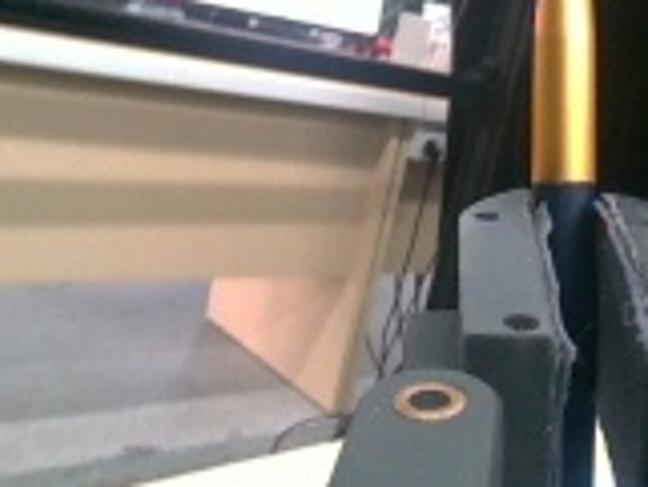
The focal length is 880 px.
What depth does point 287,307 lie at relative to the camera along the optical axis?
6.694 feet

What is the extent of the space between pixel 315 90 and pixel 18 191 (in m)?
0.524

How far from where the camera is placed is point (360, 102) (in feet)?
5.509

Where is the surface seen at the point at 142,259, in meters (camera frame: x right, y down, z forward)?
(-0.309, 0.030, 1.619)

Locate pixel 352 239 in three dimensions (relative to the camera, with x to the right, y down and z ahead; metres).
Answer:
(0.066, -0.008, 1.852)

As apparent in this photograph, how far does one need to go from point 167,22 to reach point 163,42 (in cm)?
2.5

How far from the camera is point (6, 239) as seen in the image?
1.477 metres

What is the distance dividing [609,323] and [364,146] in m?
1.702

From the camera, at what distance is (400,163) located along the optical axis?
5.927ft

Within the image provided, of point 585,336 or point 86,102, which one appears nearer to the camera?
point 585,336

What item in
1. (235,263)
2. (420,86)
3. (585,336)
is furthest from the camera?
(235,263)

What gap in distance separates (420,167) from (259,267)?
389mm

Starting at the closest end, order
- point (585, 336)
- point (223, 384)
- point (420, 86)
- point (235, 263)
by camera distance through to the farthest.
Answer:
point (585, 336) < point (420, 86) < point (235, 263) < point (223, 384)

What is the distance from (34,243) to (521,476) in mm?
1501

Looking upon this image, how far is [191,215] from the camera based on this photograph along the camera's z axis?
163.4 cm

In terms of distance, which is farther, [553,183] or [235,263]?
[235,263]

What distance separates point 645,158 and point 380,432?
129.8 cm

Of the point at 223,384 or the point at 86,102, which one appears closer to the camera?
the point at 86,102

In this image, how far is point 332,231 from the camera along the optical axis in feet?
5.977

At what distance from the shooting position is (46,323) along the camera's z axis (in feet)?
7.185

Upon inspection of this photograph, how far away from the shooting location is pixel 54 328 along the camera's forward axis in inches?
85.81

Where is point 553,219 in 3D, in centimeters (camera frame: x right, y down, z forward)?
(3.0, -0.3, 11.0)

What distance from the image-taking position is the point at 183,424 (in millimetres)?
1844
